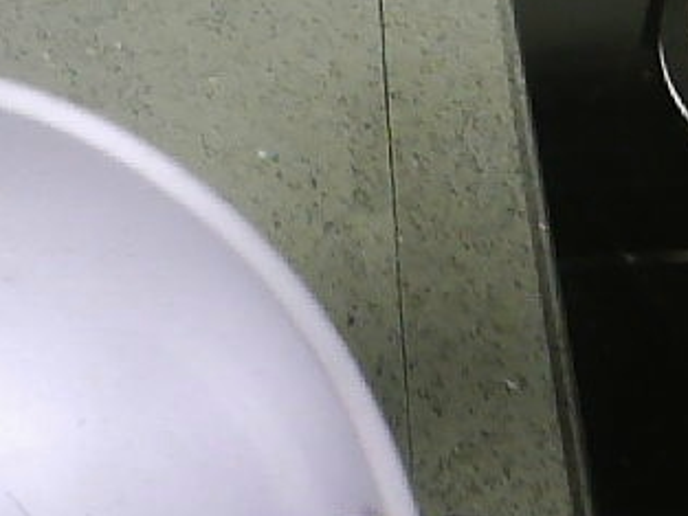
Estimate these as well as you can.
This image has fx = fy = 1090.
Seen from the camera, pixel [89, 429] lies at a depth of 159 millimetres.
The camera is separated from pixel [379, 247] by 416 millimetres.
Measured in 3D, the distance from pixel [552, 385] to pixel [634, 236] is 72 millimetres.
Pixel [634, 236] has a depth from the camera of 402 millimetres.
From the lens, pixel [511, 77] is about 466 millimetres away.
Pixel [552, 385] has a depth from the camera of 370 millimetres.
